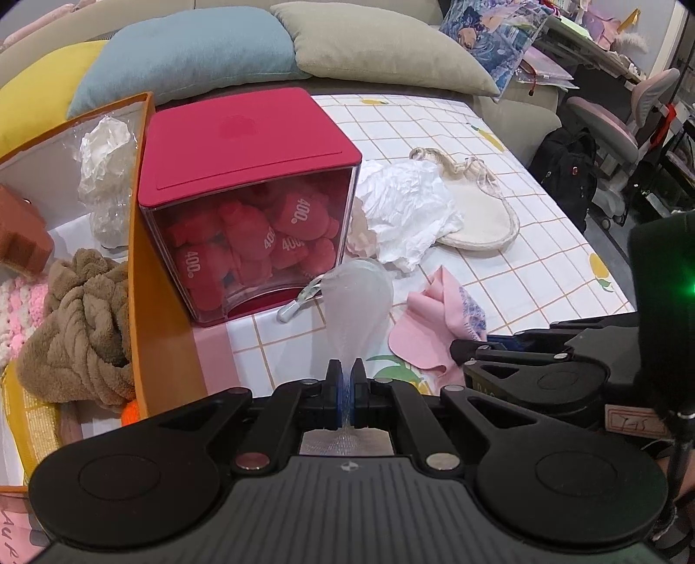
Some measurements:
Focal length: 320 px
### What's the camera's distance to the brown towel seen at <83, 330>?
14.2 cm

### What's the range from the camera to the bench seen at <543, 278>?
30.3 cm

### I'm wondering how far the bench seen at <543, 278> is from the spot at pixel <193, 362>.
33.3 cm

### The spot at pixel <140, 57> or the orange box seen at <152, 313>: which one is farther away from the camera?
the spot at pixel <140, 57>

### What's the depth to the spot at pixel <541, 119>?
74.2 cm

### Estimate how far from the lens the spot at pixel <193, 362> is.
18.7 cm

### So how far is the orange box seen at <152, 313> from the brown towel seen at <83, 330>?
7.4 cm

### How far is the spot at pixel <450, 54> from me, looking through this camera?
52.1 cm

